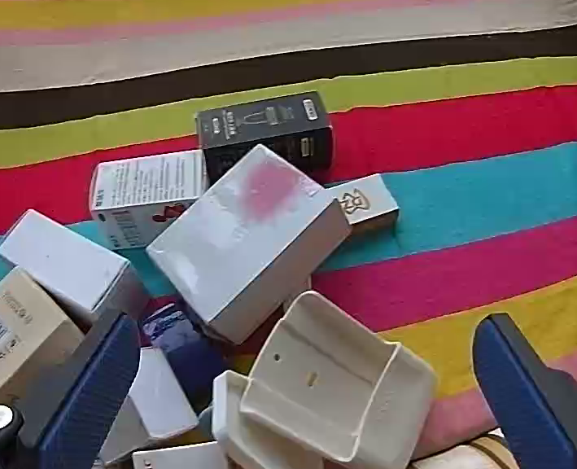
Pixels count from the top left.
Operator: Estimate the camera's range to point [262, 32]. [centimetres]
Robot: Around 43.7 cm
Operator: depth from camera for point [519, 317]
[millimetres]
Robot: Around 263 mm
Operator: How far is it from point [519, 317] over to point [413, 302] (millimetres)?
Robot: Around 63 mm
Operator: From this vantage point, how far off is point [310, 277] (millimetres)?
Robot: Around 289 mm
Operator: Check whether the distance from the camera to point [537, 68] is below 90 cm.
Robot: Yes
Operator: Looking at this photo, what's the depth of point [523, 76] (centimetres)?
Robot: Around 38.6 cm
